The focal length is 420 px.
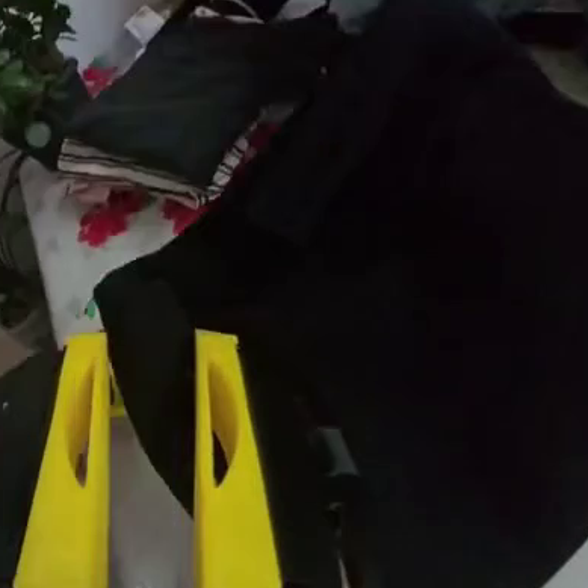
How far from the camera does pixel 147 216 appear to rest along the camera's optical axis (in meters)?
0.601

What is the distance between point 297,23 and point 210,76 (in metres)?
0.192

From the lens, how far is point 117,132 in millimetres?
543

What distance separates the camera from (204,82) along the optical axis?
552 mm

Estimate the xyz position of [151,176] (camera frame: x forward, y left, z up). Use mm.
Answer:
(556, 185, 166)

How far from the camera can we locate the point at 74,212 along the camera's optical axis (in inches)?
27.64

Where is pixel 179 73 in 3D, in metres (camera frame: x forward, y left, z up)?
(0.570, 0.142, 0.324)

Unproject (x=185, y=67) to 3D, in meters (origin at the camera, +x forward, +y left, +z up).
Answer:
(0.575, 0.134, 0.335)

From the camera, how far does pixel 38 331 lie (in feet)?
3.784

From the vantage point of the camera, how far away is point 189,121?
0.529m

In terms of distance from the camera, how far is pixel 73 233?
666 millimetres

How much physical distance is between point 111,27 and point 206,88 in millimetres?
855

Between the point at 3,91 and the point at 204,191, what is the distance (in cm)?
37.4

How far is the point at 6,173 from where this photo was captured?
1021 millimetres

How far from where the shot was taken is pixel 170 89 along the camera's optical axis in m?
0.555
